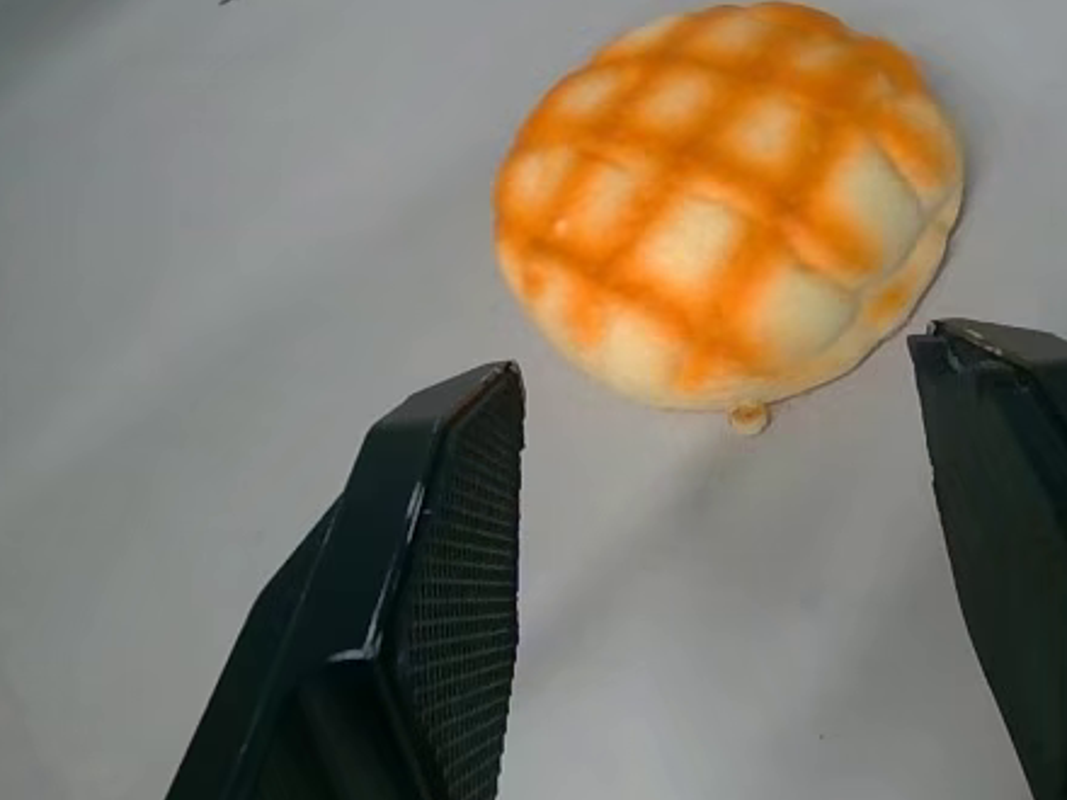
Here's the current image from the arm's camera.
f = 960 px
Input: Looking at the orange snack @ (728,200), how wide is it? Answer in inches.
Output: 3.6 in.
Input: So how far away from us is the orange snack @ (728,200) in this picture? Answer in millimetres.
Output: 175 mm.
